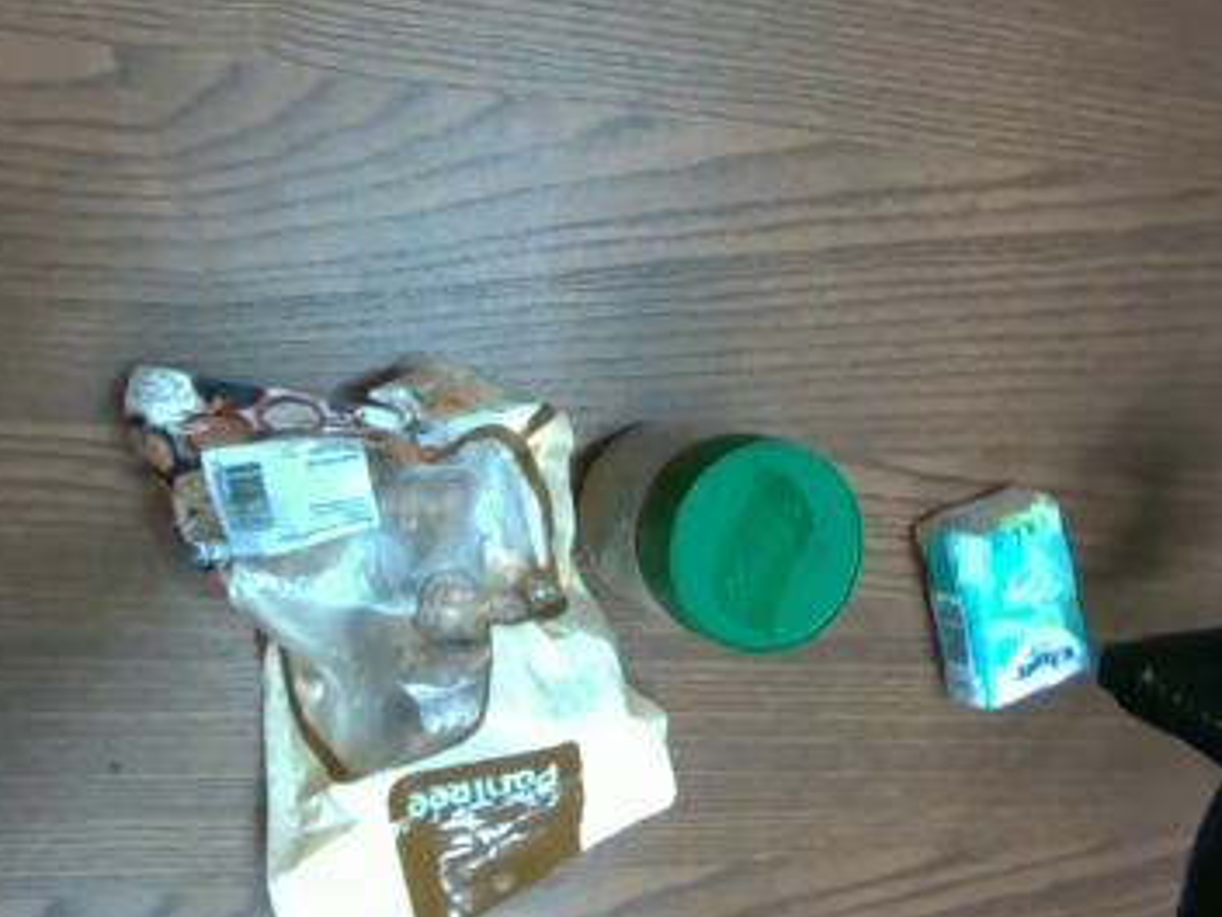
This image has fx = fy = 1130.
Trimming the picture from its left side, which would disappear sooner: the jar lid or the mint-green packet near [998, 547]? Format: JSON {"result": "the jar lid"}
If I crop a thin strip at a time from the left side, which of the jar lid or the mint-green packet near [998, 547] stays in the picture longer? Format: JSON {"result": "the mint-green packet"}
